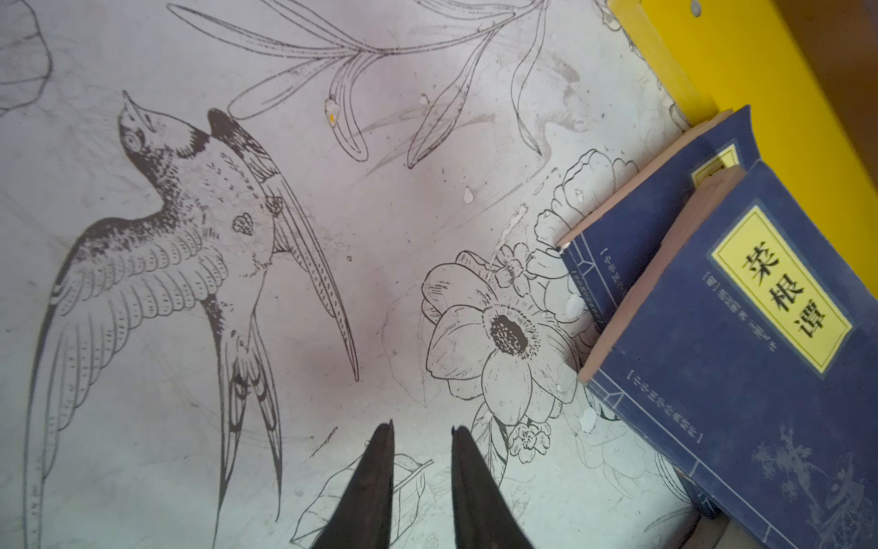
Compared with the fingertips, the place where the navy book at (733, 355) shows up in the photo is higher.
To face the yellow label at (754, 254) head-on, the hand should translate 16.7 centimetres right and 2.5 centimetres up.
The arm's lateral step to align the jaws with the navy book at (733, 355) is 15.6 centimetres right.
